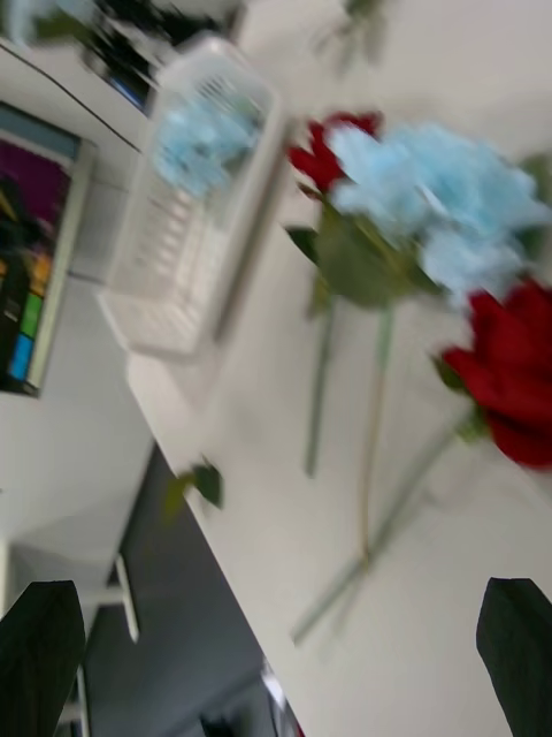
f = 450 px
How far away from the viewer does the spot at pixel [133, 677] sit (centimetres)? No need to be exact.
The spot at pixel [133, 677] sits about 246 centimetres away.
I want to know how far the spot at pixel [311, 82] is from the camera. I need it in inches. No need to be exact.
Looks like 21 inches.
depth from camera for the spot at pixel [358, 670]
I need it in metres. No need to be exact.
The spot at pixel [358, 670] sits about 0.32 metres away.
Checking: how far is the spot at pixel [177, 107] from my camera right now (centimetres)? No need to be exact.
I'd say 69 centimetres.
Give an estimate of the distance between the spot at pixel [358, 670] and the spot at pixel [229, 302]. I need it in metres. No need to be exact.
The distance is about 0.43 metres.
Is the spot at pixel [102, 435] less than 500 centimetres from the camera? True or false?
True
